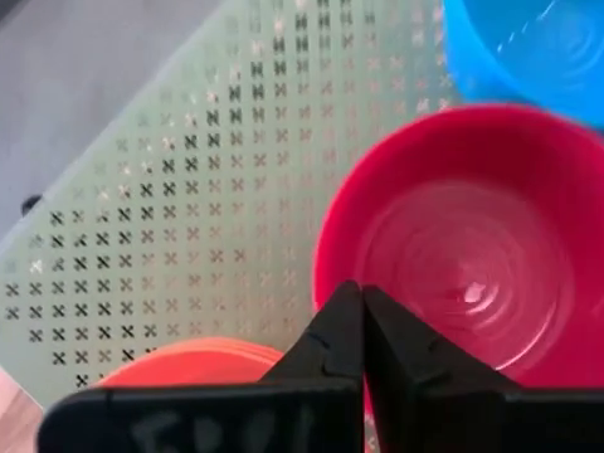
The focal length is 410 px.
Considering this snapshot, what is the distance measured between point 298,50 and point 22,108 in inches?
56.65

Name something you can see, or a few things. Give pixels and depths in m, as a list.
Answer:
- red bowl (490, 263): 0.168 m
- orange bowl (194, 365): 0.150 m

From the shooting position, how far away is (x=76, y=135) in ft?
4.24

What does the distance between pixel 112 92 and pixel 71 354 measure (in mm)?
1285

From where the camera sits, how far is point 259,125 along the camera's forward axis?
0.685ft

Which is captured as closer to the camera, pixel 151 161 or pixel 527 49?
pixel 527 49

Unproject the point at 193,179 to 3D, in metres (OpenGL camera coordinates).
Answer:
(-0.055, 0.024, -0.210)

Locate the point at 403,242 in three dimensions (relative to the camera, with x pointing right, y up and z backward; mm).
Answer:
(44, -7, -174)

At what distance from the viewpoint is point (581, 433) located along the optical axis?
0.117ft

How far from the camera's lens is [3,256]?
213 millimetres

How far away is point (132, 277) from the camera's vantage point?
8.20 inches

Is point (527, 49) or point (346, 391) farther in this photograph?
point (527, 49)

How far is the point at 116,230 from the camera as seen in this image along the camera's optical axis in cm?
21.0

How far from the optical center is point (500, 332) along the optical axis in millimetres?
164

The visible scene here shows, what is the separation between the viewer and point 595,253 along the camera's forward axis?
147 mm

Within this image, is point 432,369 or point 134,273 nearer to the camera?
point 432,369

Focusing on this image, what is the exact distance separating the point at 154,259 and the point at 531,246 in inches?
6.90

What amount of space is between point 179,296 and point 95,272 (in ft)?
0.14
